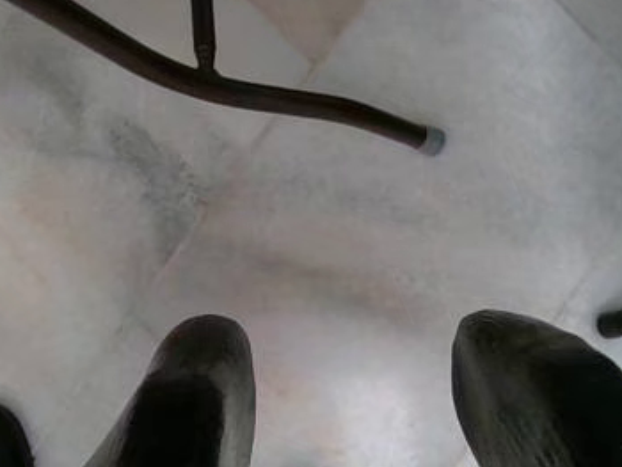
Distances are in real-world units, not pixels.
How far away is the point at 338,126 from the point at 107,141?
0.743 feet

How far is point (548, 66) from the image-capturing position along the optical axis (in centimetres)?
72.3

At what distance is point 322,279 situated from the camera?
0.676 m

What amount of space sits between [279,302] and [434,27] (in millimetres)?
314

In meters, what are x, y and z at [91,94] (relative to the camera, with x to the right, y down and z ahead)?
(-0.219, -0.136, 0.715)

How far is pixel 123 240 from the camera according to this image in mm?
684

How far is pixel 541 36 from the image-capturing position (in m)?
0.730

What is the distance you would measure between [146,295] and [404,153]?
28.1cm

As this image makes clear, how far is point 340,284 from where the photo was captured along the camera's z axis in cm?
67.5

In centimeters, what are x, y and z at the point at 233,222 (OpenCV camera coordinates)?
(-7.5, -0.8, 68.8)

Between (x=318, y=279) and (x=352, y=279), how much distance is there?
32 millimetres

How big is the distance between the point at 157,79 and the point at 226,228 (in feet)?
0.639

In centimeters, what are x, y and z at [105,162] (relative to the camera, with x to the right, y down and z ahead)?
(-20.2, -6.8, 70.1)

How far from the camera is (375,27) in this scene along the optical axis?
732 mm

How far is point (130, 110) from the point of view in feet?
2.335

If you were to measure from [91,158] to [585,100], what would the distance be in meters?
0.483

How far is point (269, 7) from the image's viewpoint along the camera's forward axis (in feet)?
2.414

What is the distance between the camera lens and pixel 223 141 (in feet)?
2.312
